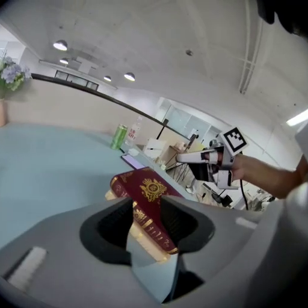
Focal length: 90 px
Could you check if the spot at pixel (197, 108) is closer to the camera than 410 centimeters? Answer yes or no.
Yes.
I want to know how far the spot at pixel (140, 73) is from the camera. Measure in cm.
Around 367.7 centimeters.
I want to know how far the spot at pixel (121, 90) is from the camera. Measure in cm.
The spot at pixel (121, 90) sits about 502.2 centimeters away.
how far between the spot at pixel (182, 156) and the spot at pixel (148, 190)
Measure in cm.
They're about 13.0 centimeters apart.
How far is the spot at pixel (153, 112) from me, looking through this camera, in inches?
Around 167.7 inches.
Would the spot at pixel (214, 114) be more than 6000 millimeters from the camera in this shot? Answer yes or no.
No.
